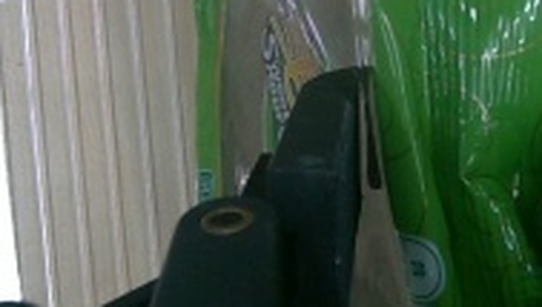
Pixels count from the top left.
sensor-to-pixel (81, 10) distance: 0.208 m
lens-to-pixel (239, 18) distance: 0.162 m
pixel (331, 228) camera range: 0.070 m
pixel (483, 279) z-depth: 0.070 m
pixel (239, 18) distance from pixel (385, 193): 0.096 m
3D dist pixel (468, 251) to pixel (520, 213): 0.008 m
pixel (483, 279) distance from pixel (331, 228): 0.019 m
